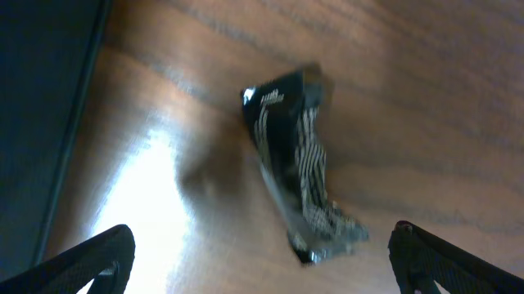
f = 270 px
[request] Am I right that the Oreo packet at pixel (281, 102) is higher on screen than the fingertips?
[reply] yes
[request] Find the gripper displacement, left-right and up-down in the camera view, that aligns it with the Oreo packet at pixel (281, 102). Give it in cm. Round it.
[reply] right 1 cm, up 4 cm
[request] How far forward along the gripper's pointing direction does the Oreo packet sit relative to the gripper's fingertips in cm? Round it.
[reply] 3 cm
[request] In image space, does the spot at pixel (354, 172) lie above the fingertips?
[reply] yes
